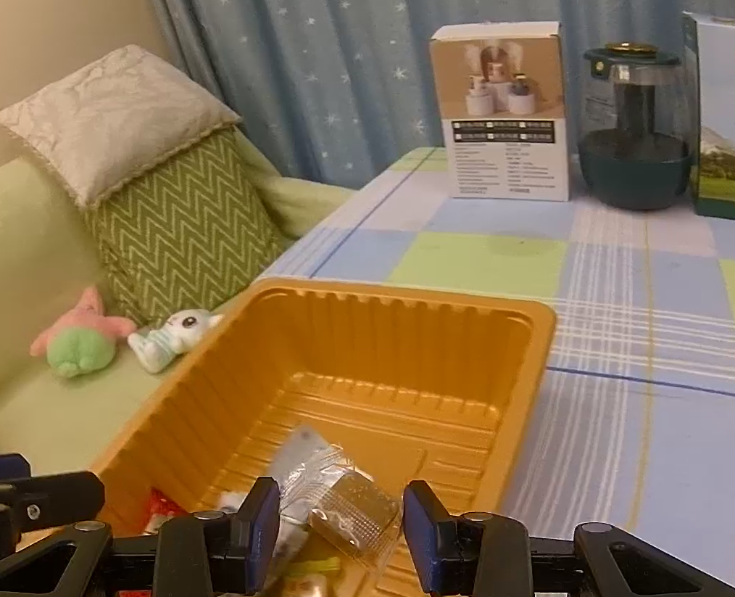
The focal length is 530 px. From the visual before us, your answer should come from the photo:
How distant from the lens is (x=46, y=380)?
1.07 metres

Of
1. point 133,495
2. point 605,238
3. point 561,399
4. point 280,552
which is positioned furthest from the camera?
point 605,238

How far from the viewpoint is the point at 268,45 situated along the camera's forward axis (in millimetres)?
1264

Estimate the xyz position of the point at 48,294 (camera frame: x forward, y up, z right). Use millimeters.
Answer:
(1088, 26, -722)

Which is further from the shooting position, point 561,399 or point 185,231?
point 185,231

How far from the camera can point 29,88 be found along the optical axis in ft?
3.74

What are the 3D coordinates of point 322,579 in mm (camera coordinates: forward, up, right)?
(241, -137, -21)

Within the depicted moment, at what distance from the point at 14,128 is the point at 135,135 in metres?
0.34

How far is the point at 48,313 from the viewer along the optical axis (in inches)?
43.08

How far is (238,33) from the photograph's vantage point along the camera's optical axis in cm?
125.7

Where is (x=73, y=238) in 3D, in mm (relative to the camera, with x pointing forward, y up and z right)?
(1107, 153, -664)

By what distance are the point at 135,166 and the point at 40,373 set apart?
525mm

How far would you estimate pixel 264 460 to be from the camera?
33.6 cm

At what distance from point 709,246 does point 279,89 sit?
1.17 meters

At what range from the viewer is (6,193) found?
101.1cm

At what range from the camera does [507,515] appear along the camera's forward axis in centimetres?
26.9

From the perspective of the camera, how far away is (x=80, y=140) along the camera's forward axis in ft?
3.29

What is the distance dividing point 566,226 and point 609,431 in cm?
26.6

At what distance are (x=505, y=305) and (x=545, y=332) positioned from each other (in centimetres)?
3.4

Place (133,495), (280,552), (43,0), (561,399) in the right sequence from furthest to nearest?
(43,0) → (561,399) → (133,495) → (280,552)

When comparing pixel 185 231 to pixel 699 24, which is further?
pixel 185 231

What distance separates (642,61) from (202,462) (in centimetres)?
51.4

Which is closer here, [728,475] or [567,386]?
[728,475]
